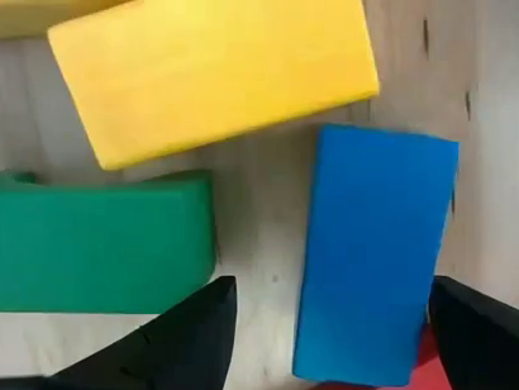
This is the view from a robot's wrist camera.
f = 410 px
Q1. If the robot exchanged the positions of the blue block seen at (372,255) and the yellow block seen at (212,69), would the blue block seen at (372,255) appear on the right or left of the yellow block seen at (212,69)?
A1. left

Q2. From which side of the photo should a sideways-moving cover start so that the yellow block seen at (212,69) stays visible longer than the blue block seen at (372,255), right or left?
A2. right

